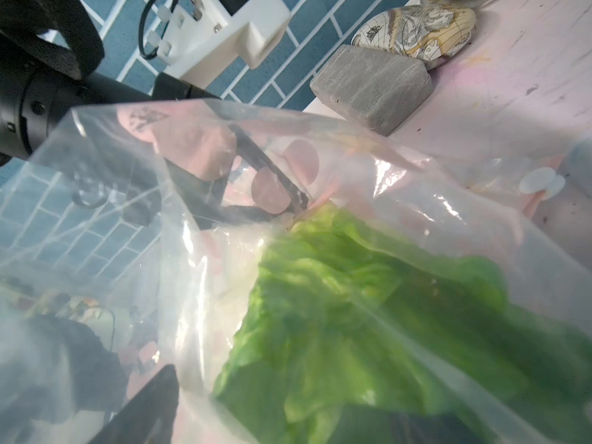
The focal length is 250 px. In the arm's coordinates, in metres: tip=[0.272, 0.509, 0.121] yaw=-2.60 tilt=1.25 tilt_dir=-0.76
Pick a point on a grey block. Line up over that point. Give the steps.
Grey block: at (372, 89)
Spot straight below the gripper: (381, 406)
Error right in the picture ≈ 0.073 m, ignoring height (the point only appears left of the landing spot because of the viewpoint)
Error up in the picture ≈ 0.247 m
Picture right, in the arm's axes = (cos(yaw), sin(yaw)) = (cos(-2.60), sin(-2.60)) = (-0.857, -0.516)
Picture up, in the arm's axes = (-sin(yaw), cos(yaw)) = (0.516, -0.857)
Move = error right · picture right + error up · picture up = 0.073 · (-0.857, -0.516) + 0.247 · (0.516, -0.857) = (0.065, -0.249) m
Goal = tip + move = (0.272, 0.509) + (0.065, -0.249) = (0.337, 0.260) m
Distance to move = √(0.065² + (-0.249)²) = 0.257 m
Lined up before the move (within 0.02 m)? 0.257 ≥ 0.02, so no
